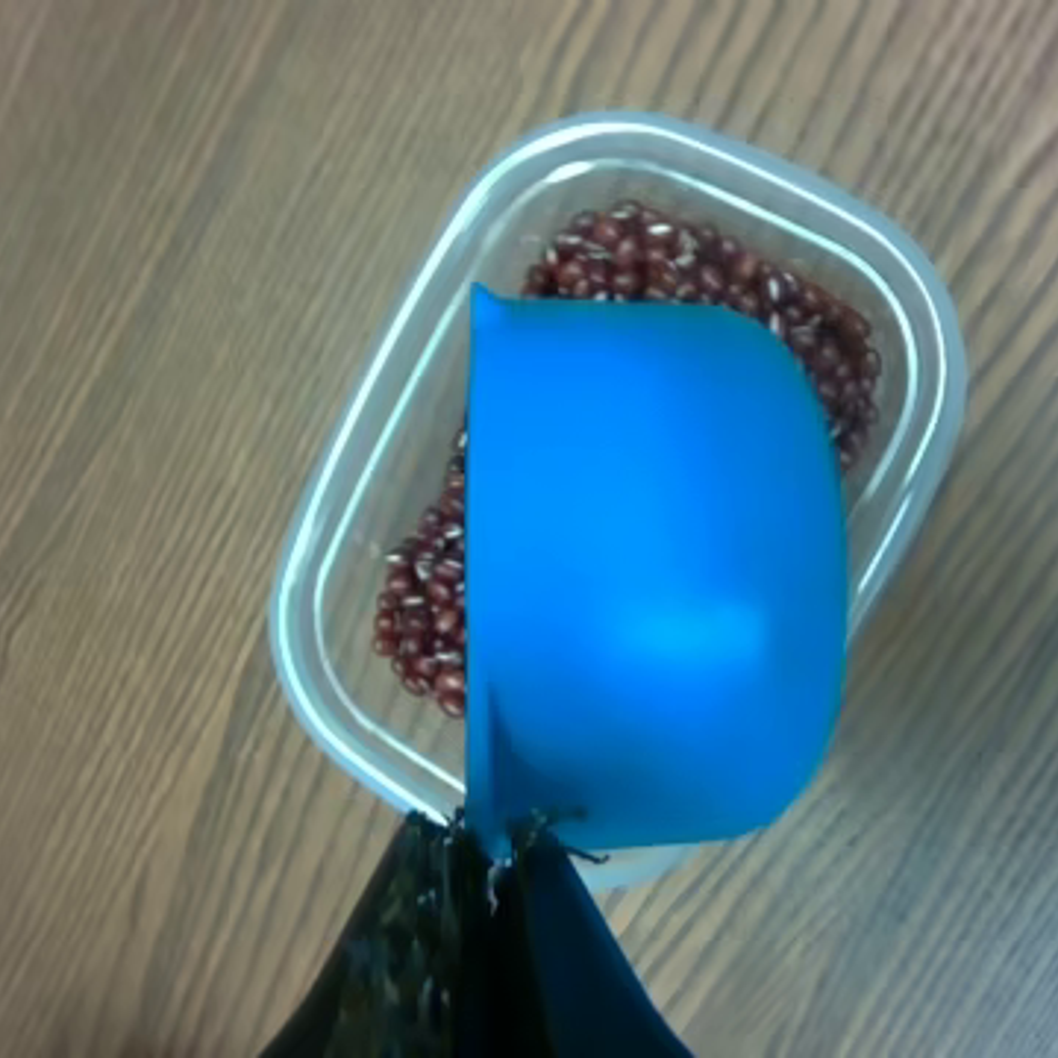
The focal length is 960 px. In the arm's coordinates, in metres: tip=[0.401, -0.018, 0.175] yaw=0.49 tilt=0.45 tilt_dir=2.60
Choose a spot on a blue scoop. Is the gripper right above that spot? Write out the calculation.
Blue scoop: at (659, 601)
Spot straight below the gripper: (662, 619)
Gap right in the picture ≈ 0.014 m
Gap up in the picture ≈ 0.026 m
Picture right, in the arm's axes = (cos(yaw), sin(yaw)) = (cos(0.49), sin(0.49)) = (0.882, 0.471)
Picture up, in the arm's axes = (-sin(yaw), cos(yaw)) = (-0.471, 0.882)
Move = gap right × picture right + gap up × picture up = 0.014 × (0.882, 0.471) + 0.026 × (-0.471, 0.882) = (0.000, 0.030) m
Target = tip + move = (0.401, -0.018) + (0.000, 0.030) = (0.401, 0.012) m
Distance to move = √(0.000² + 0.030²) = 0.030 m
Lined up (within 0.02 m)? 0.030 ≥ 0.02, so no
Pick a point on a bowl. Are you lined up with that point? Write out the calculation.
Bowl: at (592, 160)
Spot straight below the gripper: (662, 619)
Gap right in the picture ≈ -0.011 m
Gap up in the picture ≈ 0.109 m
Picture right, in the arm's axes = (cos(yaw), sin(yaw)) = (cos(0.49), sin(0.49)) = (0.882, 0.471)
Picture up, in the arm's axes = (-sin(yaw), cos(yaw)) = (-0.471, 0.882)
Move = gap right × picture right + gap up × picture up = -0.011 × (0.882, 0.471) + 0.109 × (-0.471, 0.882) = (-0.061, 0.091) m
Target = tip + move = (0.401, -0.018) + (-0.061, 0.091) = (0.340, 0.073) m
Distance to move = √((-0.061)² + 0.091²) = 0.110 m
Lined up (within 0.02 m)? 0.110 ≥ 0.02, so no
